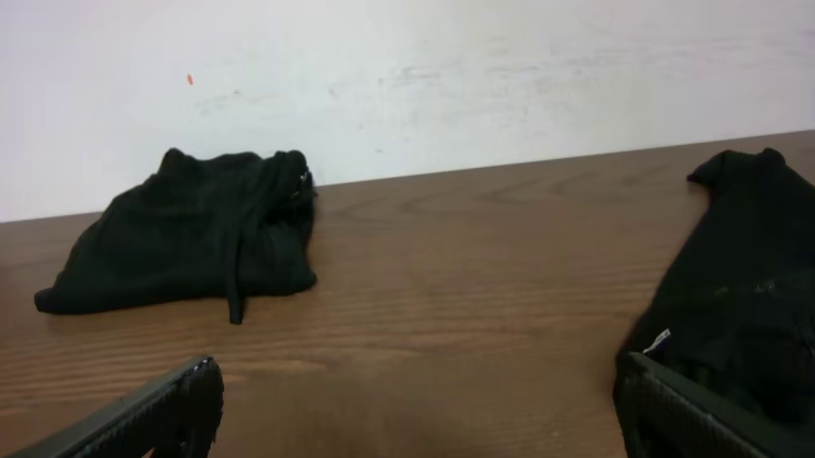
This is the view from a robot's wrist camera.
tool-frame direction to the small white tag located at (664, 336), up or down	down
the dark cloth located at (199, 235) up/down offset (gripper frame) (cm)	11.3 down
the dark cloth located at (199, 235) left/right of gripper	left
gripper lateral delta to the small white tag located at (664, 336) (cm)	19.5 right
